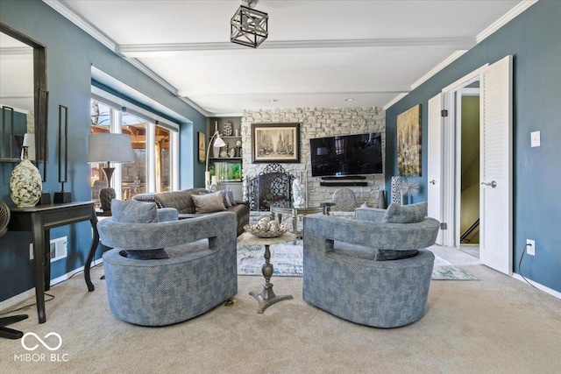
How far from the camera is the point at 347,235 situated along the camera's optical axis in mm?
1899

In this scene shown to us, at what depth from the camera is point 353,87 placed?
5.12 m

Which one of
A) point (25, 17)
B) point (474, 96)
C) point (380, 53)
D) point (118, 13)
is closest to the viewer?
point (25, 17)

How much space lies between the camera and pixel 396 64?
13.3 feet

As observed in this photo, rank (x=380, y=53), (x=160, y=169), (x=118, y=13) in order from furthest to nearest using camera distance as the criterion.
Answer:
(x=160, y=169) > (x=380, y=53) > (x=118, y=13)

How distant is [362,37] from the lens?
326 centimetres

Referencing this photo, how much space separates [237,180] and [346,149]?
2.68m

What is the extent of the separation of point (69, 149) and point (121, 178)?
1694mm

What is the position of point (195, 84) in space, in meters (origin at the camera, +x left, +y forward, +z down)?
(1.44, 4.97, -1.72)

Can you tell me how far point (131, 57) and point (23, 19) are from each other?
1.35m

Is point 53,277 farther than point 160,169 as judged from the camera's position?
No

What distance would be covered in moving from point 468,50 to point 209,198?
147 inches

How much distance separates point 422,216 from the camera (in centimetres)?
196

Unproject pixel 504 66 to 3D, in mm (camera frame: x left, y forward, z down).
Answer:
(-2170, 2863, -1172)

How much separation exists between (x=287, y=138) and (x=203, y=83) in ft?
7.49

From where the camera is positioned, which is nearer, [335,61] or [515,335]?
[515,335]

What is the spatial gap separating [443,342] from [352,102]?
5.22m

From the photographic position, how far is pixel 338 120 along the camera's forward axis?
6547 millimetres

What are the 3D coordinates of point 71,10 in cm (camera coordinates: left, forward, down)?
(190, 269, -161)

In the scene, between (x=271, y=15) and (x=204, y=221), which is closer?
(x=204, y=221)

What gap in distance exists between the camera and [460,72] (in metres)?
3.67

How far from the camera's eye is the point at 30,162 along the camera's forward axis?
2.12 metres

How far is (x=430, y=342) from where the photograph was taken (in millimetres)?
1715
